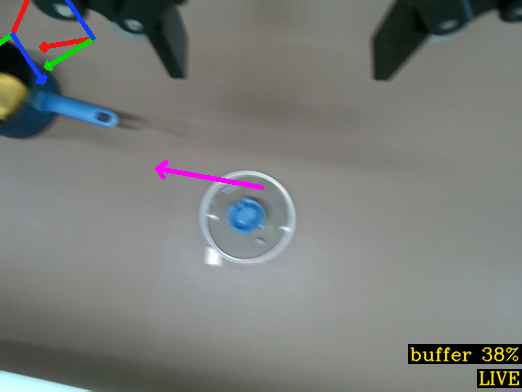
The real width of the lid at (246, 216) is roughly 17.0 cm.
